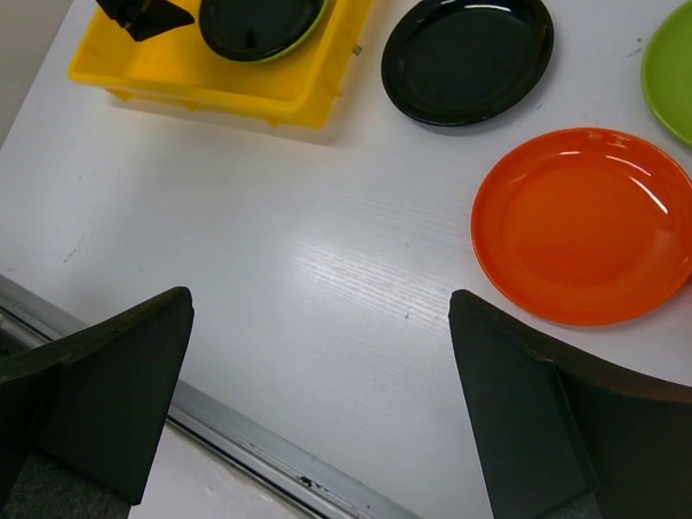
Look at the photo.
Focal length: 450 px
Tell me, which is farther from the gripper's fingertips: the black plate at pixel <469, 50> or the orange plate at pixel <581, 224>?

the black plate

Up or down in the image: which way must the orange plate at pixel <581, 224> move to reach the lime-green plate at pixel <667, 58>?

up

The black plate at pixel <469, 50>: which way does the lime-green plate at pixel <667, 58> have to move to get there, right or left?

left

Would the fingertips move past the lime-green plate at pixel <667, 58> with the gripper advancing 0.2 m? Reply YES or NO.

NO

